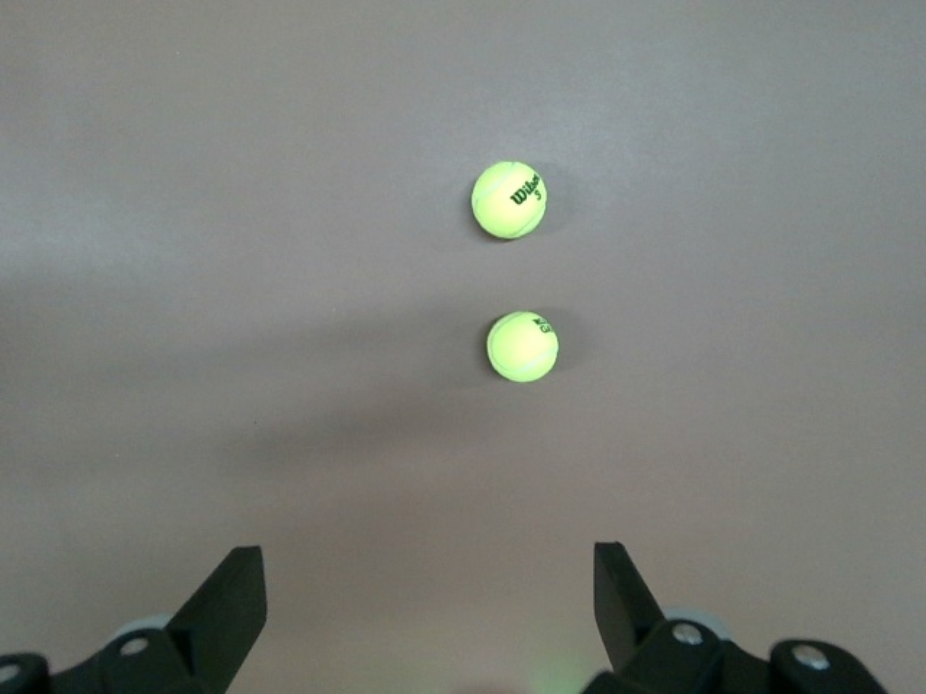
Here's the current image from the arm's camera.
Find the depth of the tennis ball at (510, 191). Give it in cm. Reply in plain English.
Answer:
I'd say 48.2 cm.
Tell me whether the tennis ball at (510, 191) is left or right of the end effector. Reply in plain English.
Answer:
Right for the tennis ball at (510, 191).
